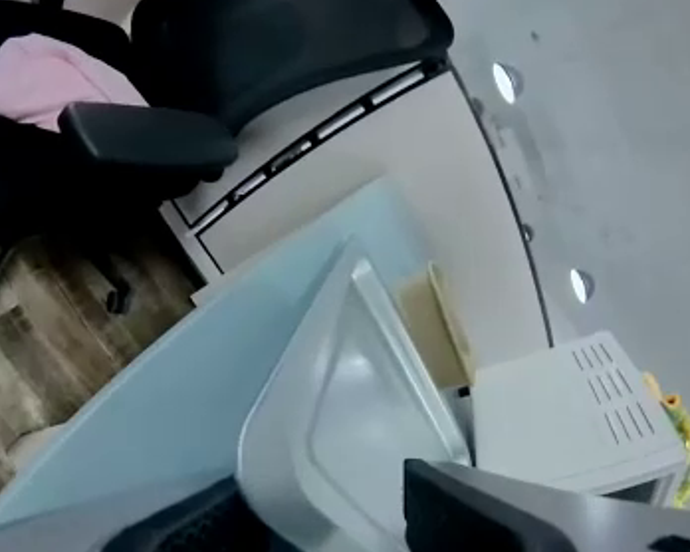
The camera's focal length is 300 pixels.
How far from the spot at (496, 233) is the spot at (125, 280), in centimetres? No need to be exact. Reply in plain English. Straight-line distance, the spot at (125, 280) to the spot at (496, 233): 101 centimetres.
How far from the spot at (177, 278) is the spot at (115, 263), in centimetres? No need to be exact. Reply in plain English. Straight-line distance, the spot at (115, 263) to the spot at (177, 278): 22 centimetres.
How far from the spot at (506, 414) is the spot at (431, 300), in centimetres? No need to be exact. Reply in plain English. Straight-line distance, the spot at (431, 300) to the spot at (506, 414): 21 centimetres.
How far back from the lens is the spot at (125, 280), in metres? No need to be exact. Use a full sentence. Seen from the camera, the spot at (125, 280) lies at a depth of 0.74 metres.
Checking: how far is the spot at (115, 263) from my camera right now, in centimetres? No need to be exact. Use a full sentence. From where the picture was taken, the spot at (115, 263) is about 76 centimetres away.
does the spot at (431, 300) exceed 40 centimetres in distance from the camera Nope
